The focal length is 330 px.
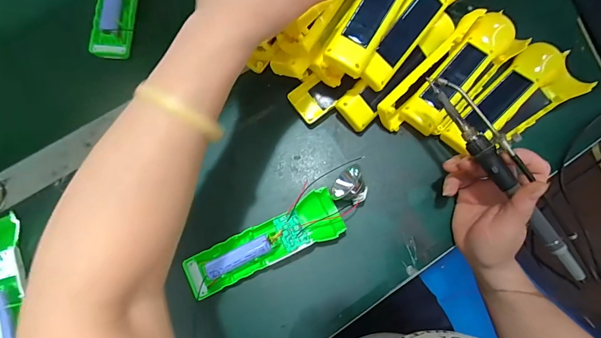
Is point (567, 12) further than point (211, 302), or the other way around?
point (567, 12)

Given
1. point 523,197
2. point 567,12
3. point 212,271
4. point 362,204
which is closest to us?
point 523,197

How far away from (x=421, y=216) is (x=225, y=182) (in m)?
0.221

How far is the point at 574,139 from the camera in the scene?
1.222 feet

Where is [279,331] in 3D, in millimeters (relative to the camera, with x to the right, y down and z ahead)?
(-20, 168, 350)

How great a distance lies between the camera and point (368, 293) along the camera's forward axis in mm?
348

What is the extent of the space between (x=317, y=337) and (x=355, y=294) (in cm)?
5.9

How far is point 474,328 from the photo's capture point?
48.6 centimetres

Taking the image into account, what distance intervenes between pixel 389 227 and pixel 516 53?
263mm

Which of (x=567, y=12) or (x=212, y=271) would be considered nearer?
(x=212, y=271)

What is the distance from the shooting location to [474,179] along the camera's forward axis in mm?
328

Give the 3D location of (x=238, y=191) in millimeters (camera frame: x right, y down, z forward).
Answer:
(-67, 26, 382)

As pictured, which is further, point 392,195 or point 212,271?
point 392,195

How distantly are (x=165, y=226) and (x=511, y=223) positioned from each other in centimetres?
26.8

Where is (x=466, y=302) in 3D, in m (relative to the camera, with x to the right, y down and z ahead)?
(0.251, 0.201, 0.483)

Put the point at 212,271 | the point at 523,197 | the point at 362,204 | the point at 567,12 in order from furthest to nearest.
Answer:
1. the point at 567,12
2. the point at 362,204
3. the point at 212,271
4. the point at 523,197

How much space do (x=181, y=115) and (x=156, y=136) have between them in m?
0.020

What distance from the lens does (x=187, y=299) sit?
0.356 metres

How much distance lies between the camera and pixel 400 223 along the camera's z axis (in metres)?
0.359

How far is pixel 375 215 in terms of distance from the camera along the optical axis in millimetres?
364

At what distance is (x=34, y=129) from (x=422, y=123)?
51.4 cm

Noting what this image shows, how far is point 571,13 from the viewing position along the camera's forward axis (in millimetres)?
418

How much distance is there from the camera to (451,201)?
0.360 meters
